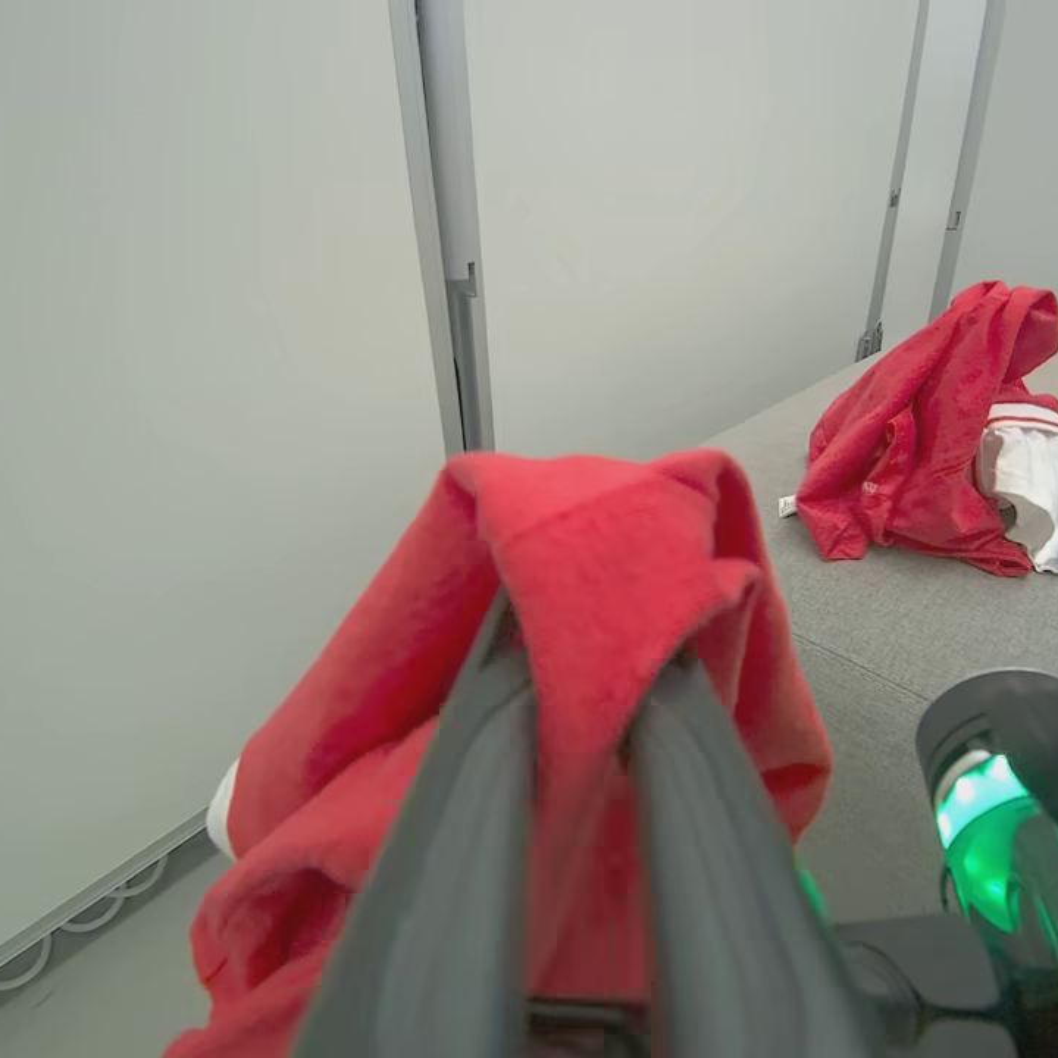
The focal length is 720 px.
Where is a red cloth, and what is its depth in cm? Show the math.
Position in the image: (888, 490)
Edges: (912, 549), (954, 300)
Apparent size = √((954 - 912)² + (549 - 300)²) = 253 px
Physical size ≈ 16.4 cm
Distance = focal length · physical size / apparent size = 720 · 16.4 / 253 = 46.7 cm
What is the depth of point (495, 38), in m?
0.655
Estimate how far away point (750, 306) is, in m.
1.154
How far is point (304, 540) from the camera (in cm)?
66.0
